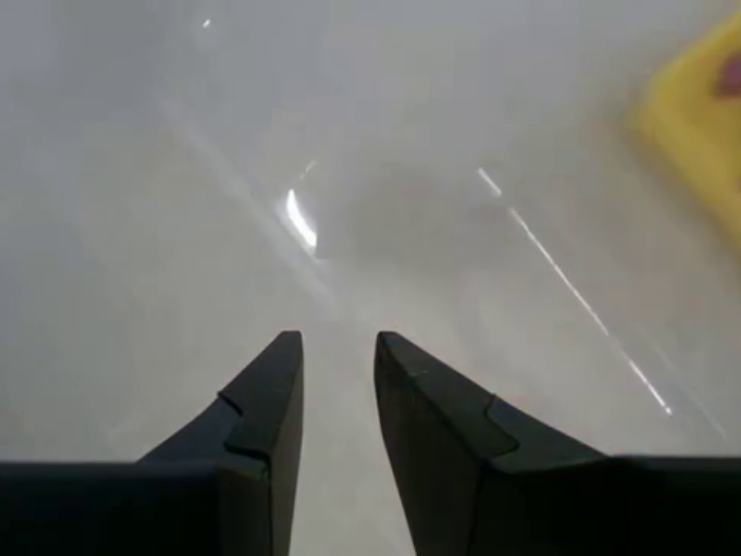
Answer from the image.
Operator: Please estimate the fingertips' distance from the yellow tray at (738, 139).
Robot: 23.1 cm.
